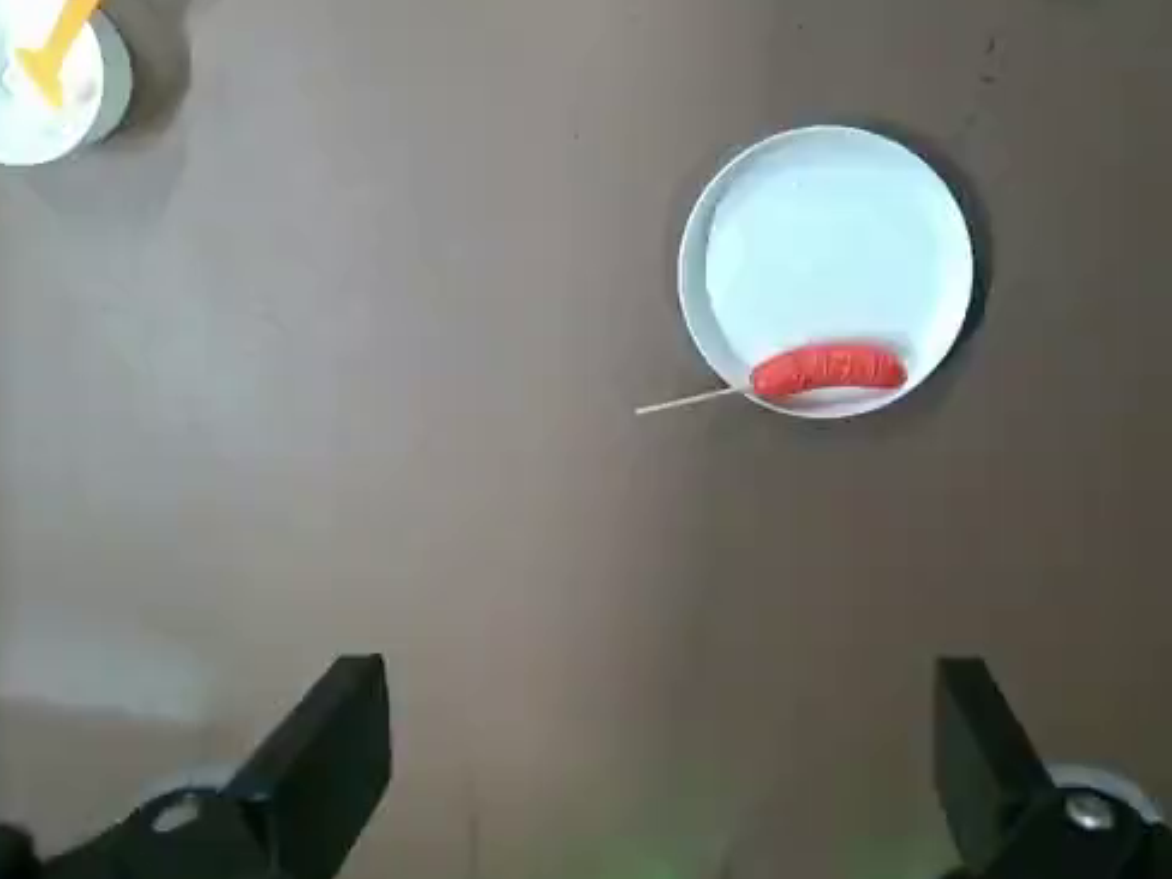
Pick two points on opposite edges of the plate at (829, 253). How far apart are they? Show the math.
Physical size ≈ 18.3 cm
Edges: (678, 271), (971, 271)
Size in pixels = 971 − 678 = 293 px
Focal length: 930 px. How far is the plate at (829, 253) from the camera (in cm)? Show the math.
Depth = focal length × physical size ÷ size in pixels = 930 × 18.3 ÷ 293 = 58.1 cm
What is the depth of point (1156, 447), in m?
0.609
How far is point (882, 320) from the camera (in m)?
0.599
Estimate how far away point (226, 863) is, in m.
0.085
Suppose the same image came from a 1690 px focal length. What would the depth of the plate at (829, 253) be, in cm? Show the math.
Depth = focal length × physical size ÷ size in pixels = 1690 × 18.3 ÷ 293 = 105.6 cm
